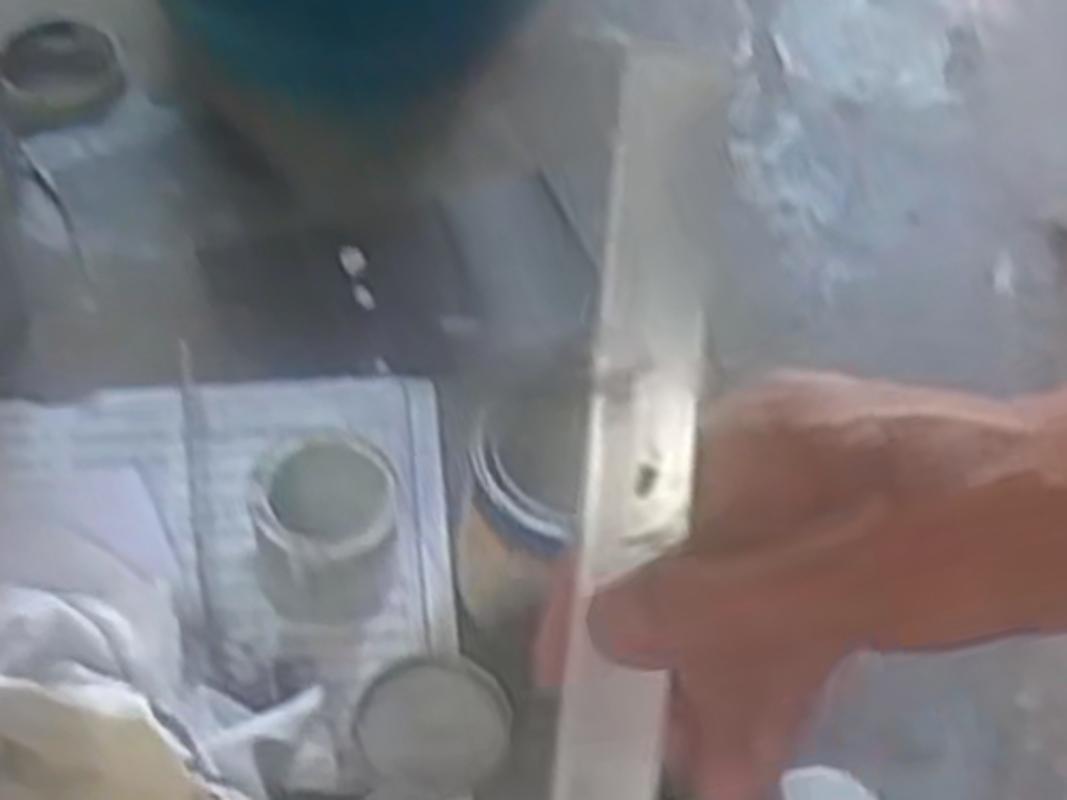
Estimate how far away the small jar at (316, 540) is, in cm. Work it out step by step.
Endpoints: (330, 432), (330, 626)
Real size: about 10.0 cm
Apparent size = 626 - 432 = 194 px
Focal length: about 1590 px
Distance from the camera = focal length * real size / apparent size = 1590 * 10.0 / 194 = 82.0 cm
